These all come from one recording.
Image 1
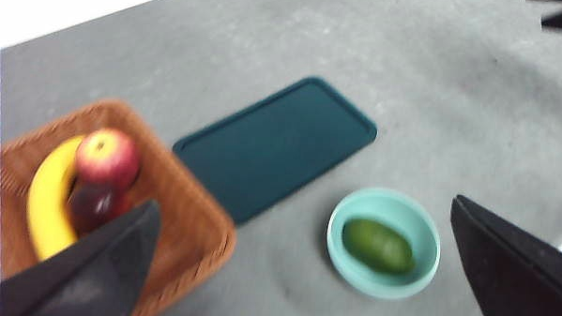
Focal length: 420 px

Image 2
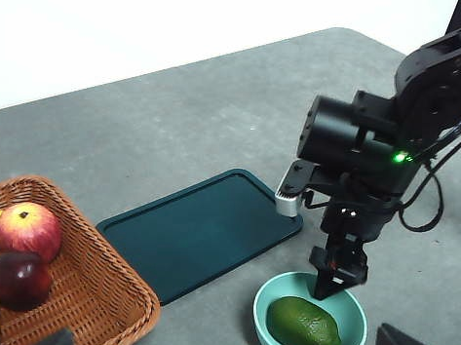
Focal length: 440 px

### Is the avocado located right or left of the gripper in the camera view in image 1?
right

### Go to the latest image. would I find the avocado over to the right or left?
right

